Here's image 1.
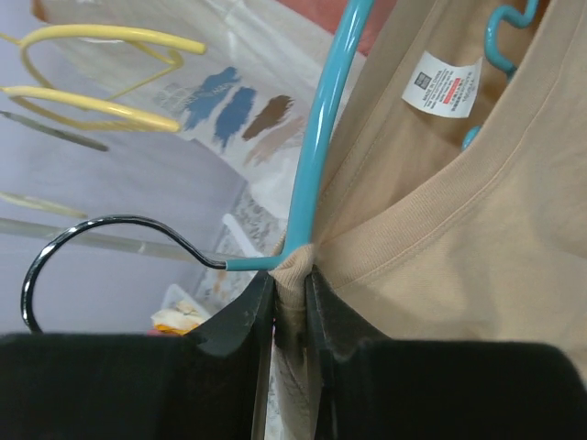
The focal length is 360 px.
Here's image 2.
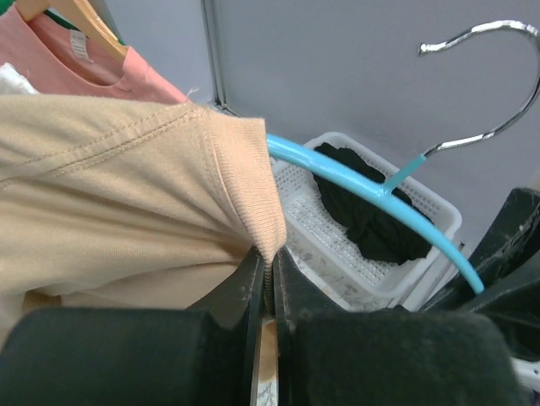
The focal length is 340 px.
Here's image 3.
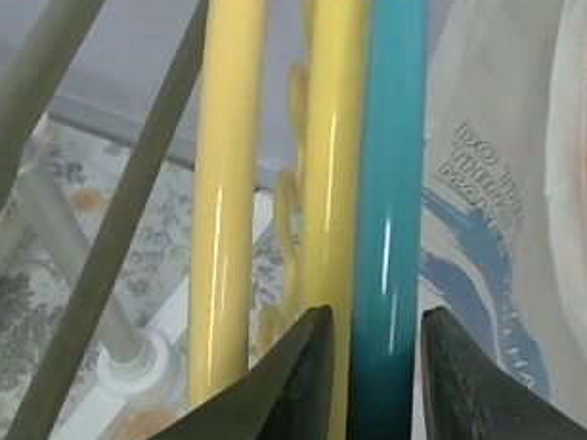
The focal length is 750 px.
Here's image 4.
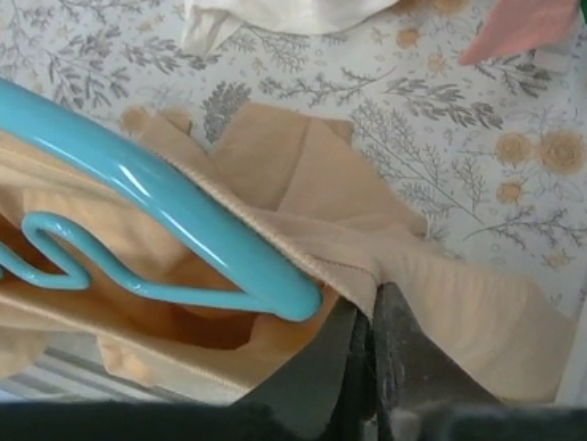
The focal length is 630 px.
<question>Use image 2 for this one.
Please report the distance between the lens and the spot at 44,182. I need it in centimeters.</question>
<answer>12.1</answer>
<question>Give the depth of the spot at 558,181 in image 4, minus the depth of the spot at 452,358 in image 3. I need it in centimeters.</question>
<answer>37.9</answer>
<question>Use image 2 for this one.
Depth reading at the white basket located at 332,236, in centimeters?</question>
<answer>72.5</answer>
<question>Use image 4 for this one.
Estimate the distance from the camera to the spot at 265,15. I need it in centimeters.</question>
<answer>59.1</answer>
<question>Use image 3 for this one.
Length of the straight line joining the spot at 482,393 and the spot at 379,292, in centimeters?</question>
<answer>4.4</answer>
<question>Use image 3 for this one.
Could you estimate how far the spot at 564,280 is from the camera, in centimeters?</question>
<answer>19.6</answer>
